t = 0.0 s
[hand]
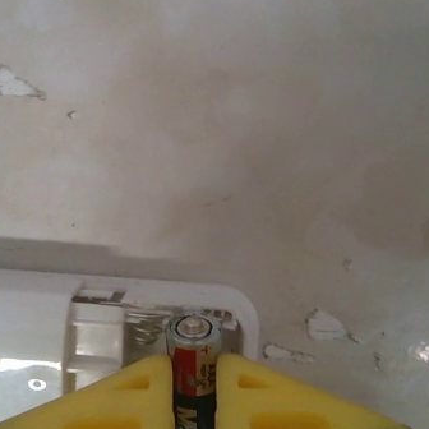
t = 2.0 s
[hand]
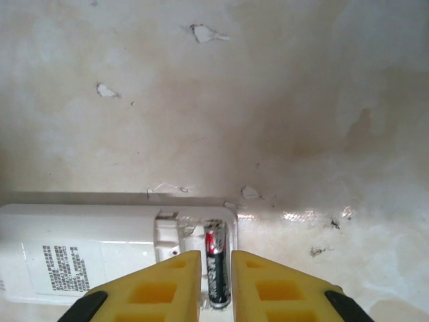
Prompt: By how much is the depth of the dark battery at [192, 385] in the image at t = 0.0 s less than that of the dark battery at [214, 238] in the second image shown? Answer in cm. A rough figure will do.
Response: 3

